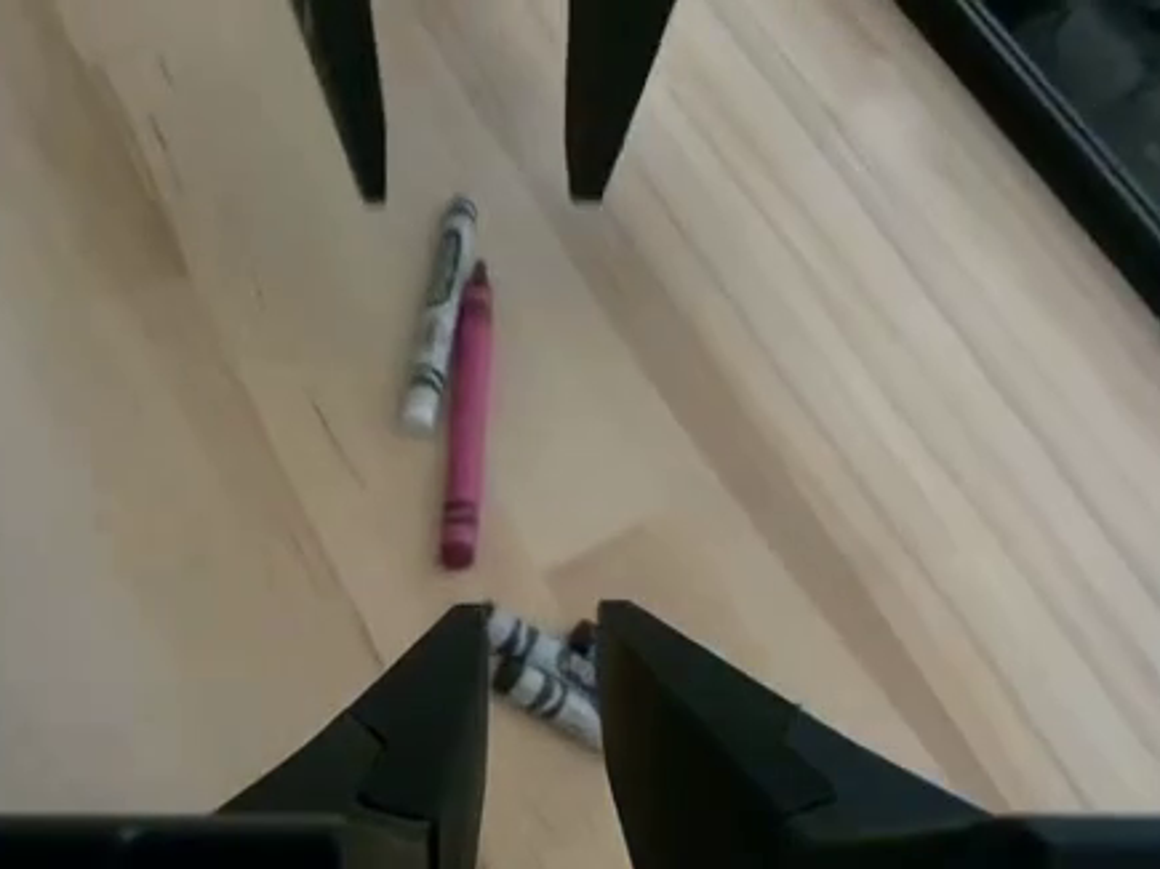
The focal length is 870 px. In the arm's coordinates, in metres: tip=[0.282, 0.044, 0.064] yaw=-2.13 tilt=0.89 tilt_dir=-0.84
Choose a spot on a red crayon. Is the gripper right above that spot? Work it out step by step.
Red crayon: pixel (470, 361)
Where the gripper would land: (390, 753)
Offset right in the image ≈ 0.015 m
Offset up in the image ≈ 0.099 m
Image right, in the arm's axes = (cos(yaw), sin(yaw)) = (cos(-2.13), sin(-2.13)) = (-0.531, -0.848)
Image up, in the arm's axes = (-sin(yaw), cos(yaw)) = (0.848, -0.531)
Move = offset right · image right + offset up · image up = 0.015 · (-0.531, -0.848) + 0.099 · (0.848, -0.531) = (0.076, -0.065) m
New position = tip + move = (0.282, 0.044) + (0.076, -0.065) = (0.358, -0.021) m
Distance to move = √(0.076² + (-0.065)²) = 0.100 m
Lined up (within 0.02 m)? 0.100 ≥ 0.02, so no
